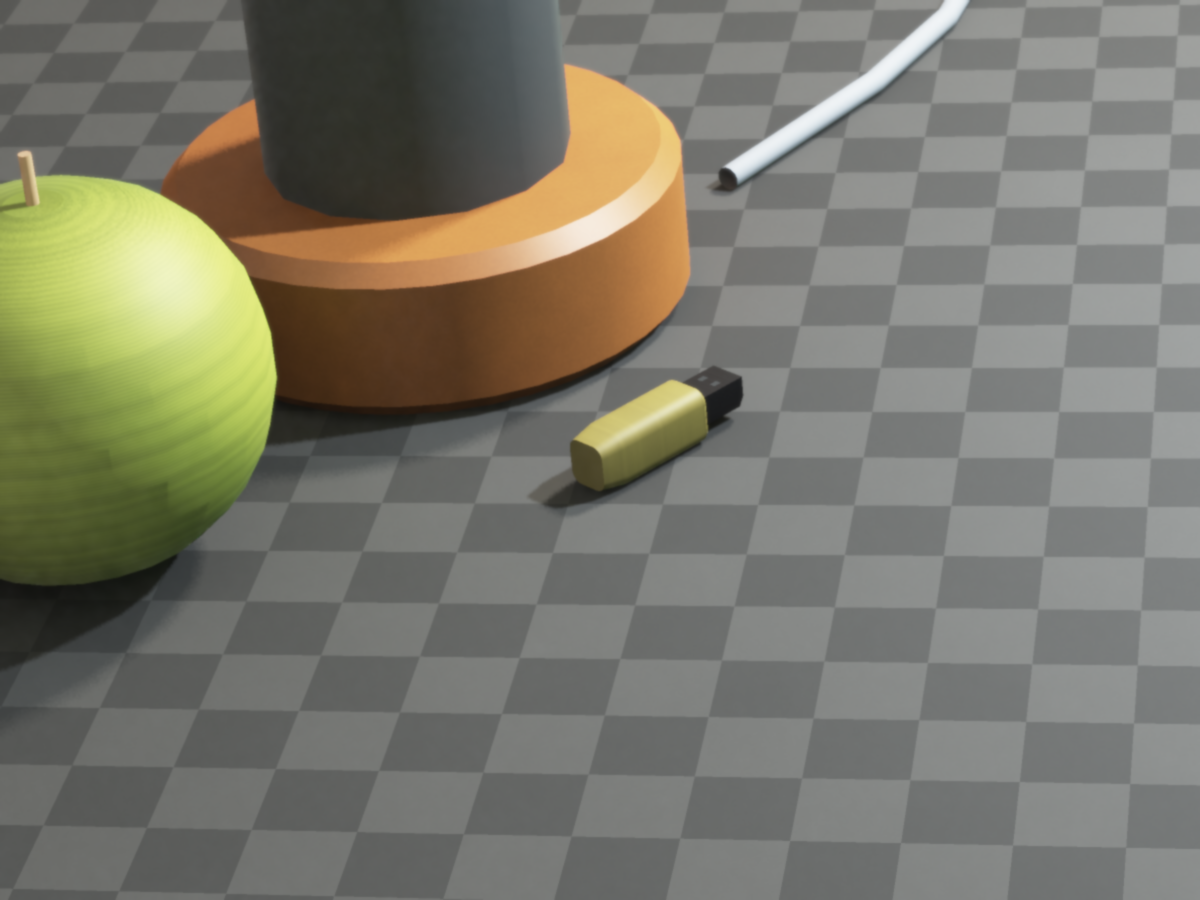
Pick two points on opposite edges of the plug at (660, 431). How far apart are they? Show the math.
Physical span ≈ 1.3 cm
Edges: (641, 396), (673, 455)
Span in the image = √((673 - 641)² + (455 - 396)²) = 67 px
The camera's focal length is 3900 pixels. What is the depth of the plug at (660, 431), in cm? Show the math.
Depth = focal length · physical span / span in the image = 3900 · 1.3 / 67 = 75.7 cm
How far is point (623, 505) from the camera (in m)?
0.763
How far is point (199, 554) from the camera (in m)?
0.760
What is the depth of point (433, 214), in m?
0.803
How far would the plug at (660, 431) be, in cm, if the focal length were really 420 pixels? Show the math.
Depth = focal length · physical span / span in the image = 420 · 1.3 / 67 = 8.1 cm
